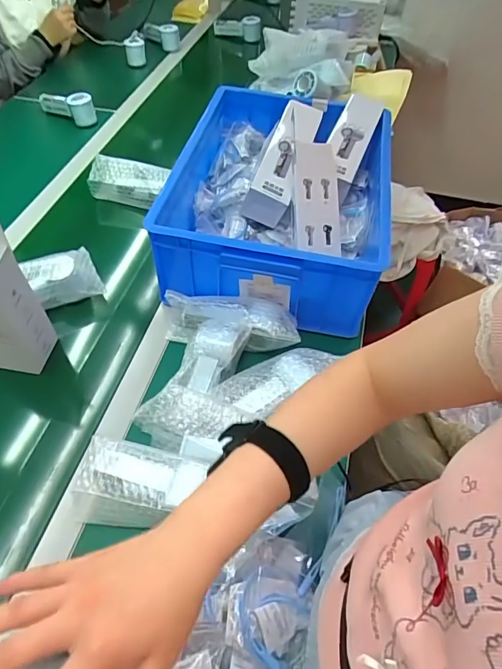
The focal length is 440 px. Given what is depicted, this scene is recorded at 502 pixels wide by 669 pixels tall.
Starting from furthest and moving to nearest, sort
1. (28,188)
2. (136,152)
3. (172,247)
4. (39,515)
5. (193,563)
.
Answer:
(136,152) → (28,188) → (172,247) → (39,515) → (193,563)

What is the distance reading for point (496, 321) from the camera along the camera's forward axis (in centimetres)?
25.6

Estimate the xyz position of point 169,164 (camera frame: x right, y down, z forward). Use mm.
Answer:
(-293, -609, 1586)

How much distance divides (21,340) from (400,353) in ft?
1.658

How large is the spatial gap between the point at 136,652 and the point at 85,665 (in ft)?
0.085

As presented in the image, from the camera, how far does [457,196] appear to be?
1.891m

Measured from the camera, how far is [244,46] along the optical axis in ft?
4.627

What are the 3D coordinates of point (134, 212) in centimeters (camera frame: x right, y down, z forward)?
(-24.4, -25.4, 92.4)

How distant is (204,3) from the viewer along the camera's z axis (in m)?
1.530

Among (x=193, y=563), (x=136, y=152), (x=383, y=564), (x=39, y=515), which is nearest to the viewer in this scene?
(x=193, y=563)

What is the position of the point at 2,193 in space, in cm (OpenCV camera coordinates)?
(-72.0, -40.7, 128.0)

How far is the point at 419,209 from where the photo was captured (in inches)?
43.07

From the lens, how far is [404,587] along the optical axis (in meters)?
0.287

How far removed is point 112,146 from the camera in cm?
143.2

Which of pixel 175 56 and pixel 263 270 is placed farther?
pixel 175 56

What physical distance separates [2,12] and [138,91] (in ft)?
1.257

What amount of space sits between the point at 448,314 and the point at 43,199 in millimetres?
1088

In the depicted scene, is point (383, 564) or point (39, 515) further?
point (39, 515)

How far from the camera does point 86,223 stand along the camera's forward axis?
112.0 centimetres

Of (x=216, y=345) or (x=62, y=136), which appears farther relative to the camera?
(x=62, y=136)

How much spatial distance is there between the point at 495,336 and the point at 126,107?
144.9 cm

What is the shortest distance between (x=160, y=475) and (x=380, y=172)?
659 mm

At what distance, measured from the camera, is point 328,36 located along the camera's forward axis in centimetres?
108.4
